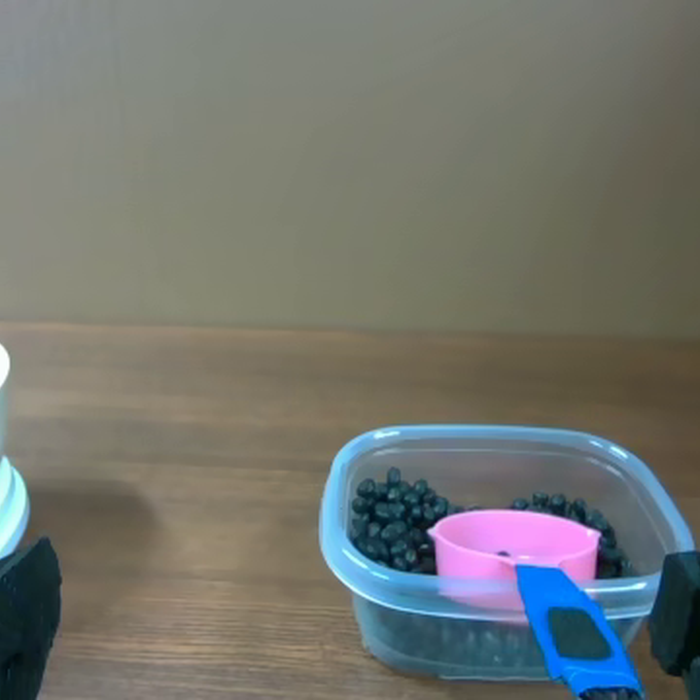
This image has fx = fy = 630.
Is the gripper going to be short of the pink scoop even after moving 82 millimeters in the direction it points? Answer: Yes.
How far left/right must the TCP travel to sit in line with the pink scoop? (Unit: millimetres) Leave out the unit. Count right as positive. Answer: +91
